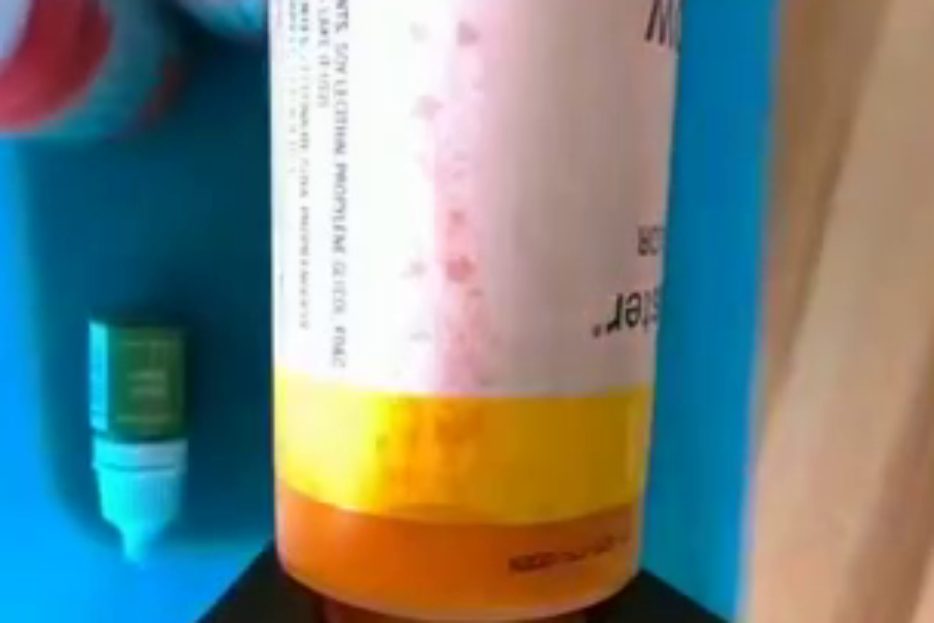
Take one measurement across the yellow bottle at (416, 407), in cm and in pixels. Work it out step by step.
Physical size ≈ 3.2 cm
Endpoints: (275, 407), (648, 407)
Size in the image = 648 - 275 = 373 px
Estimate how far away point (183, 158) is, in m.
0.18
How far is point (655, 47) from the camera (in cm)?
7.7
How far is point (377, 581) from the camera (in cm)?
8.4
